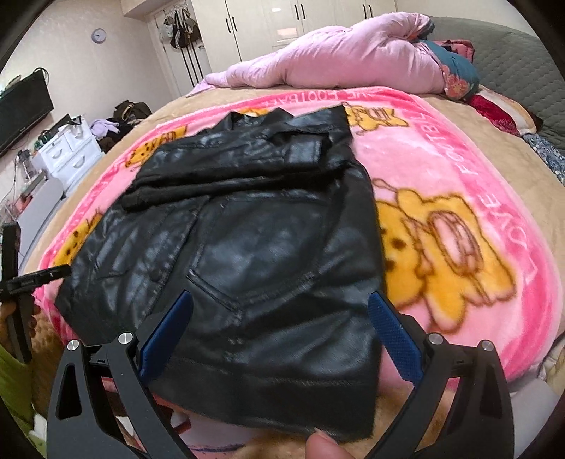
Query: Estimate the camera's range to the jacket near <254, 247>. (in centimetres) Digits only.
Result: 20.8
Query: Which is at less depth: the spot at pixel <193, 216> or the pink duvet near <335, 60>?
Result: spot at pixel <193, 216>
Query: What is the distance between the camera and the spot at pixel <354, 266>? (in centimetres) Digits only.
Result: 16.3
Query: Camera-to-spot at pixel <275, 413> range? (in centimetres) Digits only.
Result: 10.6
Query: Let me know whether the spot at pixel <354, 270> is farther from the camera than 40 centimetres. (Y/N)
Result: N
Query: Out of the spot at pixel <459, 267> and the spot at pixel <190, 68>, which is closer in?
Result: spot at pixel <459, 267>
Query: depth from camera for the spot at pixel <197, 327>
(in centimetres) Digits only.
Result: 16.1
